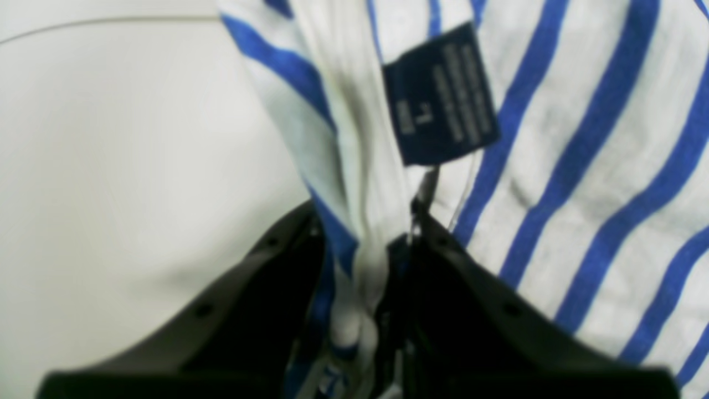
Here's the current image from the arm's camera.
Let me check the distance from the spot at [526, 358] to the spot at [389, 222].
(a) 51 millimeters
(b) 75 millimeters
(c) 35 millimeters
(a)
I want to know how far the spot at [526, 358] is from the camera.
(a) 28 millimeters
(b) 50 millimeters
(b)
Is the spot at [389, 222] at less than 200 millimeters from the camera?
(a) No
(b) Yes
(b)
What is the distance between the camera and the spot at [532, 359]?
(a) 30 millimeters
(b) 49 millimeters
(b)
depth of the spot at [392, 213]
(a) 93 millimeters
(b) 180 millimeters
(a)
